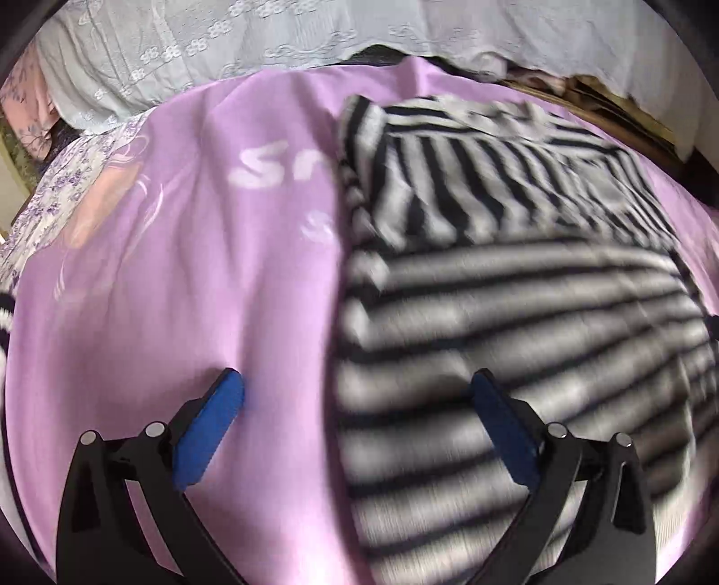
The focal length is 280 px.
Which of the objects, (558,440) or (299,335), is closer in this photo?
(558,440)

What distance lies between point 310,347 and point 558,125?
383 mm

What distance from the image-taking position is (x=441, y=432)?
94 mm

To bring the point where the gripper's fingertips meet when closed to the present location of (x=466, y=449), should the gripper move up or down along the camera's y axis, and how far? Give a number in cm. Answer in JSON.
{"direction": "down", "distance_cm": 2.5}

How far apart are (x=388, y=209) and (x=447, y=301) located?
6.2 centimetres

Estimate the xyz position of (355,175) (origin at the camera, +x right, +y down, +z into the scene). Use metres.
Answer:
(-0.001, -0.081, 0.174)

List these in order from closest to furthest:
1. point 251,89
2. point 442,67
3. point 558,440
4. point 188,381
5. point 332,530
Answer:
point 558,440 < point 332,530 < point 188,381 < point 251,89 < point 442,67

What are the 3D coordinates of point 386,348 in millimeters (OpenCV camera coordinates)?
(13, 22, 116)

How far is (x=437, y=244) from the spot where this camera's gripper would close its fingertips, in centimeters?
7.8

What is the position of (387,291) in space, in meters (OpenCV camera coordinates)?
(0.015, -0.002, 0.133)

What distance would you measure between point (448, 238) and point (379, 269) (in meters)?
0.04

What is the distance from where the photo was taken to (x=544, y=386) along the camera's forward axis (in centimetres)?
9.9

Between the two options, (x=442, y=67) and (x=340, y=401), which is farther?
(x=442, y=67)

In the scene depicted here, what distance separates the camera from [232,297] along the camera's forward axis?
129 millimetres

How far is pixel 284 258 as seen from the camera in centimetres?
14.1

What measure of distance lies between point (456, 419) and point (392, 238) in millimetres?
95

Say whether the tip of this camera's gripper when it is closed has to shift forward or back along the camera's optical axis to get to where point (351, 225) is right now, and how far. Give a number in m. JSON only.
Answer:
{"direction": "forward", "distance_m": 0.025}

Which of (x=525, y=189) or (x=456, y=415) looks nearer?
(x=456, y=415)

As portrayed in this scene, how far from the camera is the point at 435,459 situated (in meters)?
0.09

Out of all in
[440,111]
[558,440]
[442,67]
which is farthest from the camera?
[442,67]

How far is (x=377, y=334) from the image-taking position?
0.402 ft

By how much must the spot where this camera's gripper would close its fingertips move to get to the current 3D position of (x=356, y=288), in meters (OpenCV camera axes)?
(0.000, -0.038, 0.002)

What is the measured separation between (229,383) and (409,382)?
0.235 feet

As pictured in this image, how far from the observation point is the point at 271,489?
8.4cm

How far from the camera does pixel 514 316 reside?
0.12m

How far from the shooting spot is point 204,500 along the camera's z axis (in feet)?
0.26

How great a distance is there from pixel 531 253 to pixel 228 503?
200 mm
